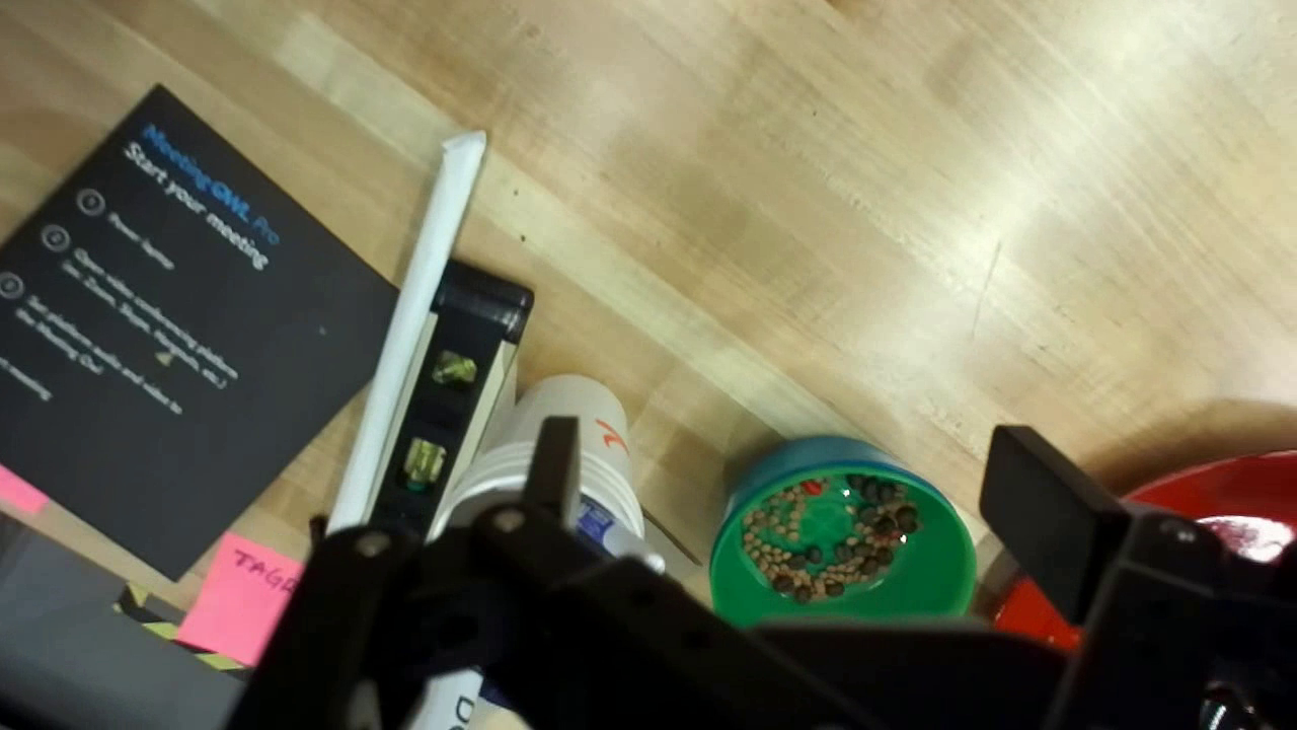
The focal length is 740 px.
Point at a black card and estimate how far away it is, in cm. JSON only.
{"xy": [196, 312], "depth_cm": 33.2}
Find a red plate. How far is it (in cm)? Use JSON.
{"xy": [1236, 495], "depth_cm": 35.8}
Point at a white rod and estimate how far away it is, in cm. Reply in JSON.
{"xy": [461, 150], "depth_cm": 30.4}
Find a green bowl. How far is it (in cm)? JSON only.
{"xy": [925, 584], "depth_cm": 36.7}
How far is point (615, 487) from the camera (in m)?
0.277
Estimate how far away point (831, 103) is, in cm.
31.1
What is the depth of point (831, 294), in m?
0.343
